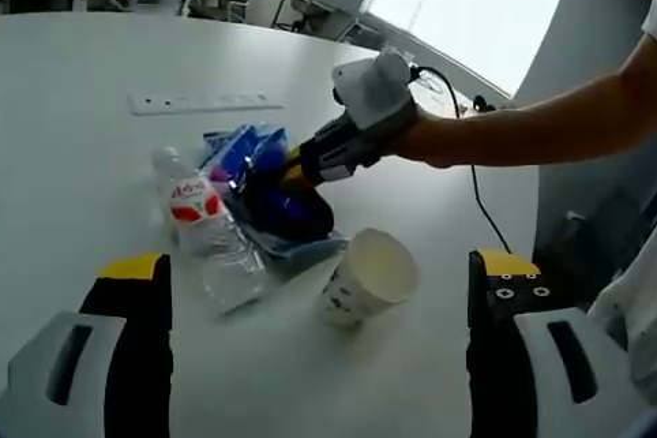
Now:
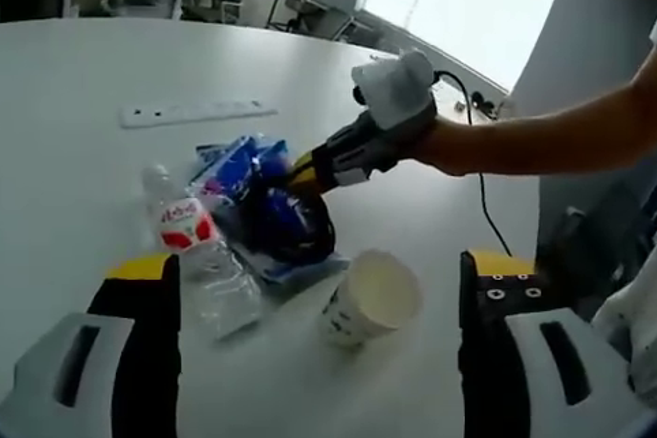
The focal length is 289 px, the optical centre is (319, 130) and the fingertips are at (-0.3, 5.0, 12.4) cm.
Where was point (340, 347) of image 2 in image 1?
[338, 326]
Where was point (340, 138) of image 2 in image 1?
[327, 132]
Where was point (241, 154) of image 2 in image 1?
[243, 143]
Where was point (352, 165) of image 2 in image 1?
[336, 163]
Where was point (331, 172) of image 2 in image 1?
[318, 169]
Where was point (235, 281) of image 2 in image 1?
[241, 254]
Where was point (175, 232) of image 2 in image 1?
[185, 207]
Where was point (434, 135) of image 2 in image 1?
[415, 130]
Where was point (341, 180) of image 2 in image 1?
[327, 177]
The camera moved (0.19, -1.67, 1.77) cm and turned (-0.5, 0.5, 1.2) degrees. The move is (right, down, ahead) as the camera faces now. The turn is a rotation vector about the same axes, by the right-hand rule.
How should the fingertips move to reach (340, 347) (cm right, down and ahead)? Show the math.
Same point in image 1: (338, 326)
Lens distortion: too large to triangulate
Estimated depth ~ 20.8 cm
Right of the camera ~ 1.8 cm
Down from the camera ~ 19.7 cm
Offset = (right, down, depth) - fingertips = (1.8, 19.7, 20.8) - (-0.3, 5.0, 12.4) = (2.1, 14.7, 8.4) cm
Between the fingers? no
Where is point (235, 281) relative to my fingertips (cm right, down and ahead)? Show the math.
Same point in image 1: (241, 254)
Lens distortion: too large to triangulate
Estimated depth ~ 19.5 cm
Right of the camera ~ -6.6 cm
Down from the camera ~ 11.7 cm
Offset = (right, down, depth) - fingertips = (-6.6, 11.7, 19.5) - (-0.3, 5.0, 12.4) = (-6.3, 6.7, 7.1) cm
Between the fingers? no
